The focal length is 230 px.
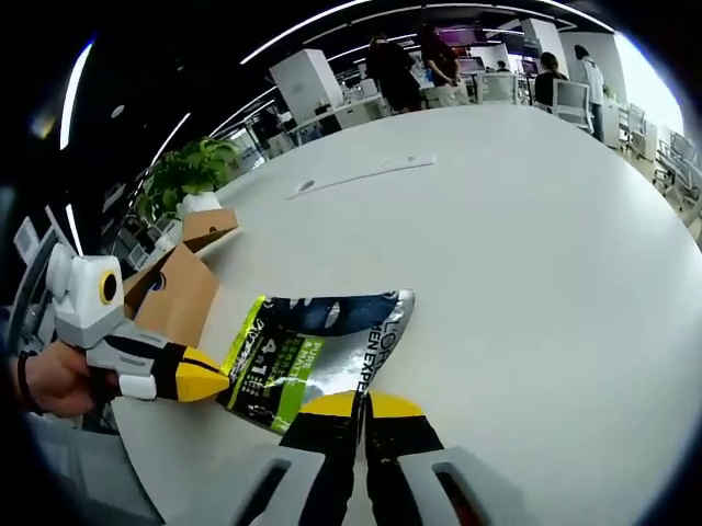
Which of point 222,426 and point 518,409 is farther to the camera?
point 222,426

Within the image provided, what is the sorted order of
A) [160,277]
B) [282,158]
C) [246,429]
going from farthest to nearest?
[282,158] → [160,277] → [246,429]

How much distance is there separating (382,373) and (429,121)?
675 mm

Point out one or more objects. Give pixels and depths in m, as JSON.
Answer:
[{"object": "shoe box", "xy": [176, 290], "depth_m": 0.221}]

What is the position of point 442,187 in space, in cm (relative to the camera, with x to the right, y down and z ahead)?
(10.2, -11.7, 25.7)

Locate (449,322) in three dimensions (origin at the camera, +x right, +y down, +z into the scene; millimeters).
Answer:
(59, 27, 146)

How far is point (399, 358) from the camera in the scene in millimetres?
142

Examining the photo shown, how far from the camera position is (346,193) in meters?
0.34

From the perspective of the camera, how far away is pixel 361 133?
65.2 cm

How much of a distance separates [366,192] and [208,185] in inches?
21.75

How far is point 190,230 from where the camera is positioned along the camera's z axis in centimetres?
26.0

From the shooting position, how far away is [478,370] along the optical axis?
0.12 m

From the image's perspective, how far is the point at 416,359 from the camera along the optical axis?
0.14 m

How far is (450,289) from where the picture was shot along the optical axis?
0.531ft

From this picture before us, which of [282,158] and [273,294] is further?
[282,158]

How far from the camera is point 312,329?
0.17m

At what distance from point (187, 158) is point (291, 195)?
40.8 centimetres

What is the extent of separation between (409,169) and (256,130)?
6054 mm
